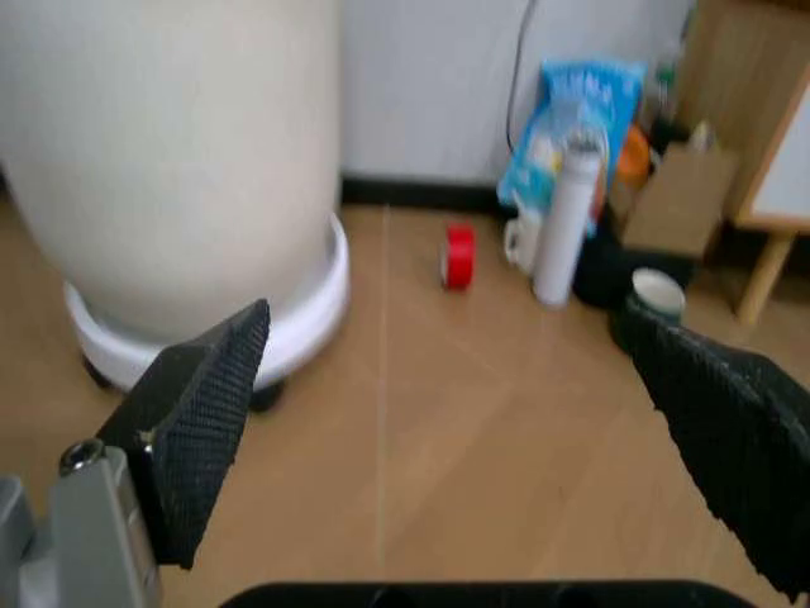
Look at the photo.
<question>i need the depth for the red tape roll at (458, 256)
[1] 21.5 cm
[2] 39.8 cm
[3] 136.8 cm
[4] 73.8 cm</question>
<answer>4</answer>
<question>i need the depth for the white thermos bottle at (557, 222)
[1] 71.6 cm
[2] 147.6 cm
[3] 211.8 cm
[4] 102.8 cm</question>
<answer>1</answer>
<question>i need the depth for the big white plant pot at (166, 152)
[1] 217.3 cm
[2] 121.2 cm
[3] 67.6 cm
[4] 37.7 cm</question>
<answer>4</answer>
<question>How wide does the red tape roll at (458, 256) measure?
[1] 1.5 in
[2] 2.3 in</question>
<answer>2</answer>
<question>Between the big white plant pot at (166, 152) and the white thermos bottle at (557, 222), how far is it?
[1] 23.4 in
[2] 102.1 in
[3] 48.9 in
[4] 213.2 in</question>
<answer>1</answer>
